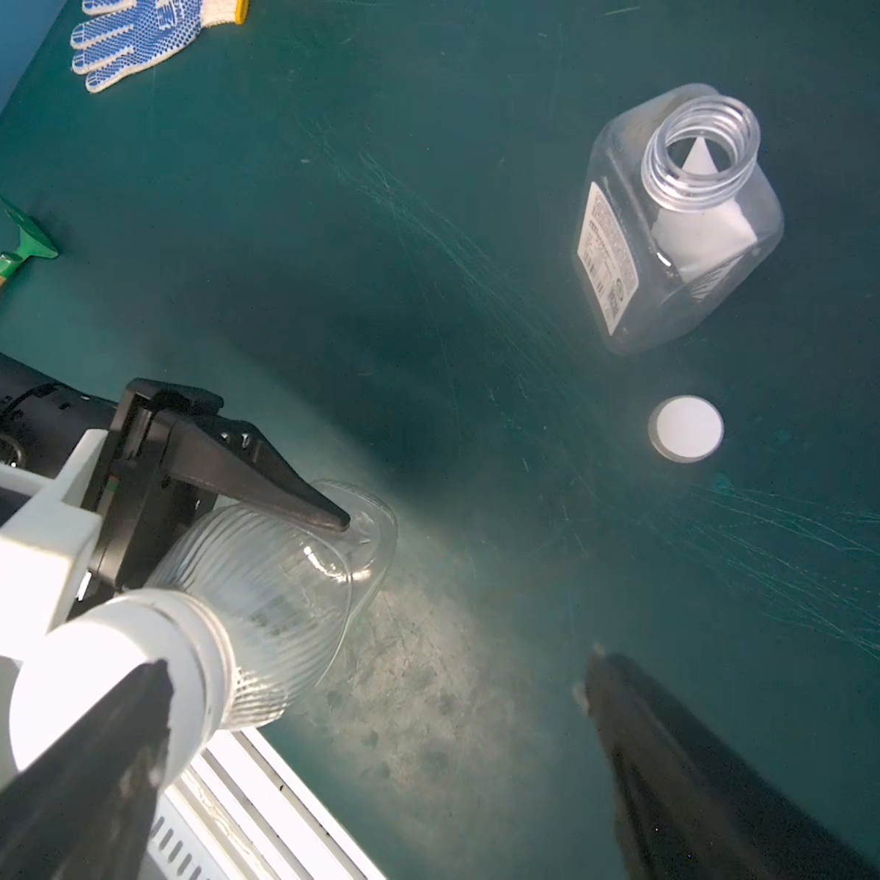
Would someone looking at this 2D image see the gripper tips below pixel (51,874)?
no
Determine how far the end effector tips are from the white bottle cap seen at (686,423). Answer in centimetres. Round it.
roughly 30 centimeters
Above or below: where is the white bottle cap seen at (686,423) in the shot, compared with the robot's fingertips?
above
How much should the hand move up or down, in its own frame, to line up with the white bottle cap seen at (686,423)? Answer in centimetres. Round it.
6 centimeters down
